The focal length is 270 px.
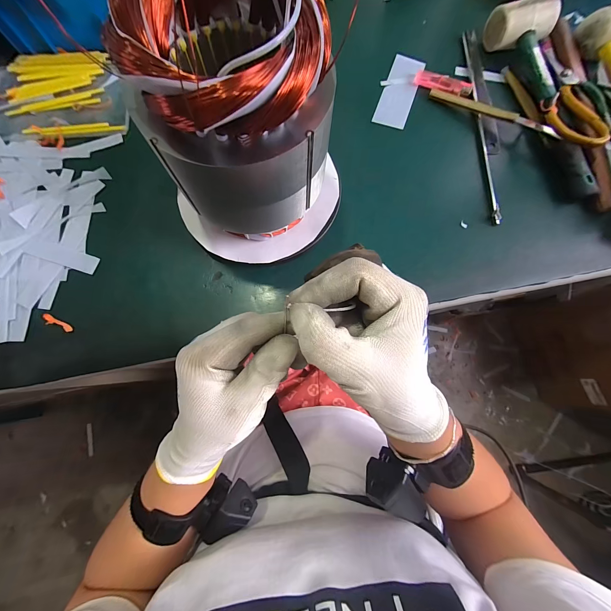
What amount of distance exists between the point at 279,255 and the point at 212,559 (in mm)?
283

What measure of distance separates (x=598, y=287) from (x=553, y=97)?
0.66 meters

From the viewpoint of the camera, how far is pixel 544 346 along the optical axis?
37.43 inches

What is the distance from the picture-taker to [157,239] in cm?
33.4

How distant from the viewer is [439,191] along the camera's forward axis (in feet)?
1.17

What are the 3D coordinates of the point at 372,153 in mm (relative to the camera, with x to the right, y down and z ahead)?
(90, -204, 370)

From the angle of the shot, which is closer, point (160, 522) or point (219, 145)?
point (219, 145)

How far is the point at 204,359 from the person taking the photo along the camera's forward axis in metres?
0.17

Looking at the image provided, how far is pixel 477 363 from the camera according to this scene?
107.2 centimetres

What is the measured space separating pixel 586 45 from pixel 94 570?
833mm

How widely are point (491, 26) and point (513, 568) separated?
0.62 meters

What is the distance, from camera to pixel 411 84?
0.39 metres

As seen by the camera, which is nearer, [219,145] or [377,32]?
[219,145]

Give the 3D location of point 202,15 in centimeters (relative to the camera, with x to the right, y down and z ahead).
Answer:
(-7.8, -22.0, 20.8)

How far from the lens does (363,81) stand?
15.33 inches

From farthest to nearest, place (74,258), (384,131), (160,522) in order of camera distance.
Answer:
(384,131) > (74,258) > (160,522)

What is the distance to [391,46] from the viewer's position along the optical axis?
40.8 centimetres

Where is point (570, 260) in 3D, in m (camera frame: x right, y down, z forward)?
(0.329, -0.056, 0.343)

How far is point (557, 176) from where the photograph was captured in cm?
36.5

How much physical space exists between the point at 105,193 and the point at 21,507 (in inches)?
50.70

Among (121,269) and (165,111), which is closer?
(165,111)

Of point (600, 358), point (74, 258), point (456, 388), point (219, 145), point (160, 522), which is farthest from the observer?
point (456, 388)

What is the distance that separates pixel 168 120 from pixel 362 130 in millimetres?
285
